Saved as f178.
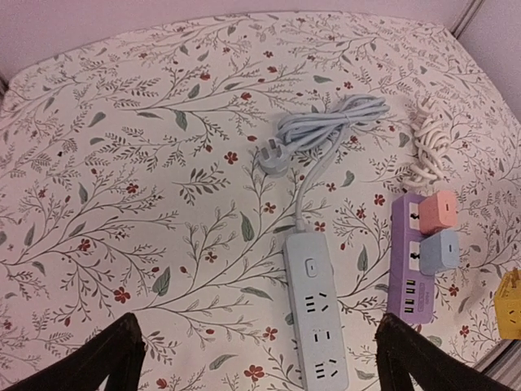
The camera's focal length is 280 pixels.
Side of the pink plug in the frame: right.
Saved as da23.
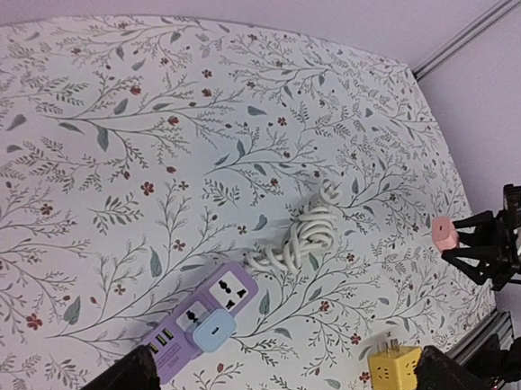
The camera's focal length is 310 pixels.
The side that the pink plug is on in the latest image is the right.
